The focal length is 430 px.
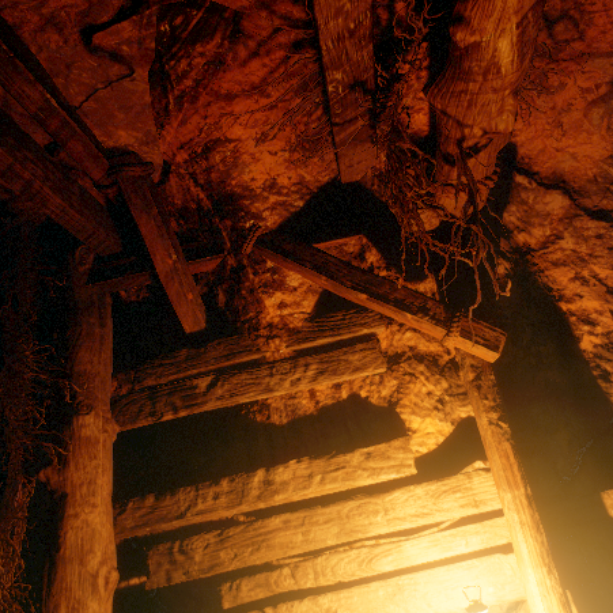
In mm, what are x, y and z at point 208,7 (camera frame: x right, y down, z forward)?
(-471, -1473, 2240)

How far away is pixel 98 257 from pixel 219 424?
1574mm

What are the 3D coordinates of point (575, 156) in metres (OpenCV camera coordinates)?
(1.92, -1.06, 2.94)

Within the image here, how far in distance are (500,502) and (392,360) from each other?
3.68 feet

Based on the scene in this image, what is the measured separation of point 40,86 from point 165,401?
6.59ft

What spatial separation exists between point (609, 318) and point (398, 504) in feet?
6.62

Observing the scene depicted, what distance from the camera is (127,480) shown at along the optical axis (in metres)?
3.40

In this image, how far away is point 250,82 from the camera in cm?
253

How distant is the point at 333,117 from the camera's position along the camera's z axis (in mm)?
2618

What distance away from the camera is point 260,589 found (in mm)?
2683

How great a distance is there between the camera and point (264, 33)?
7.91ft

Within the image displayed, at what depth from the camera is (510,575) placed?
244 cm

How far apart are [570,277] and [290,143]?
7.44 feet

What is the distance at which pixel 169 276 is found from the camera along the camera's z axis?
3.19 m

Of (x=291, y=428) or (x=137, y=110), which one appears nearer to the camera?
(x=137, y=110)

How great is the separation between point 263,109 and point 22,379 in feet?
7.37

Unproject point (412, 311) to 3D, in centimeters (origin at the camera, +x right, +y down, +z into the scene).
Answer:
(68, 4, 270)

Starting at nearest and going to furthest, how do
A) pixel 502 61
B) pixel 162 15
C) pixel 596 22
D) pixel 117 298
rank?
pixel 502 61 < pixel 162 15 < pixel 596 22 < pixel 117 298

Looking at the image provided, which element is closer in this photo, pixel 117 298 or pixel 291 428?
pixel 291 428

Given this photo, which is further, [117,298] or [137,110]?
[117,298]

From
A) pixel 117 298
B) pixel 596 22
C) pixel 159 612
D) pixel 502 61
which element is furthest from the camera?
pixel 117 298

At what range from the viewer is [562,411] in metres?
2.86

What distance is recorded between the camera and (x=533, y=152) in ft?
10.1
